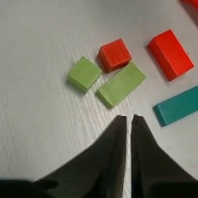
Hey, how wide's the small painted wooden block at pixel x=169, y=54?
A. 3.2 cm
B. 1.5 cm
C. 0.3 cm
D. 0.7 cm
A
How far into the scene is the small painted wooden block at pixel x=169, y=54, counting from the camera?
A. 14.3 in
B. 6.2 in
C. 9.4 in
A
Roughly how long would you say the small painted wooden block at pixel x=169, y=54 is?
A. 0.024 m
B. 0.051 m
B
